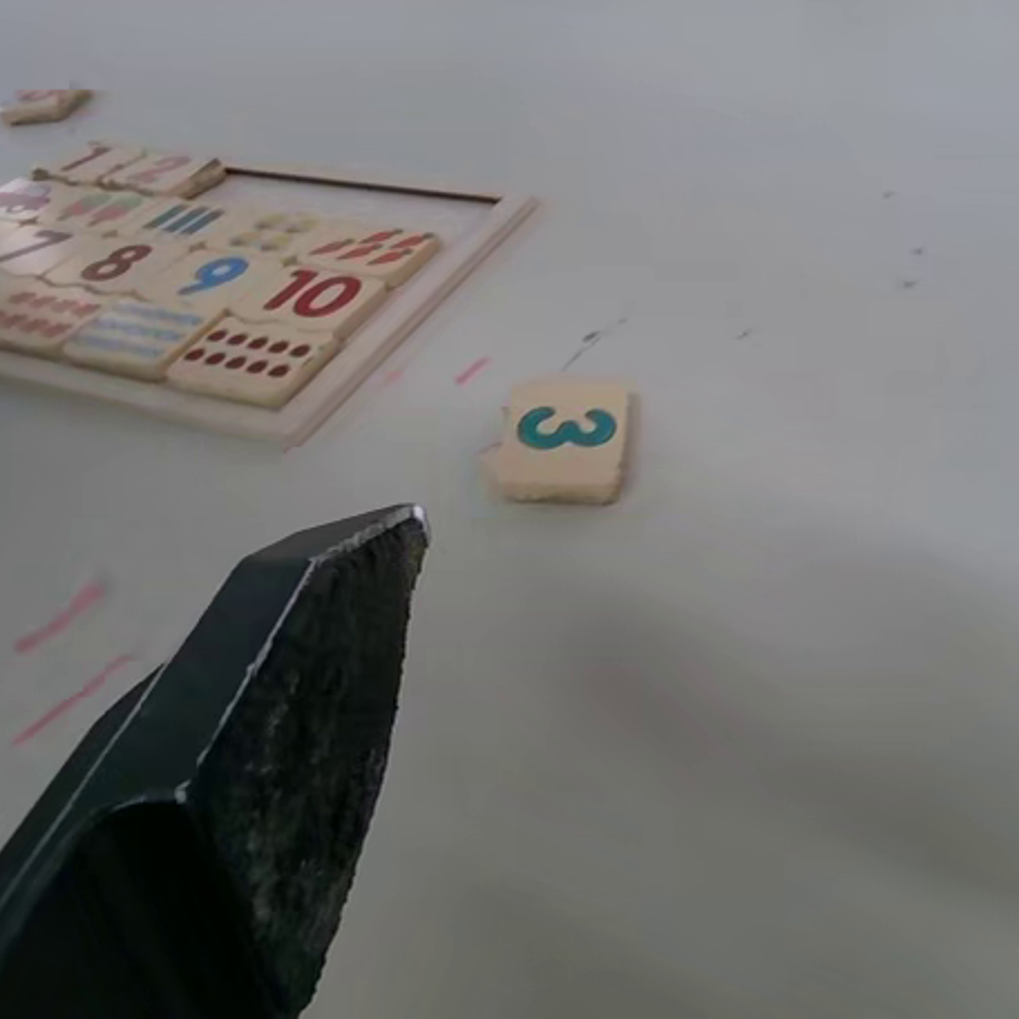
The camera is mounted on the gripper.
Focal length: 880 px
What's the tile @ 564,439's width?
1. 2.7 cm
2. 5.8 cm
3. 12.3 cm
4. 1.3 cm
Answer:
1
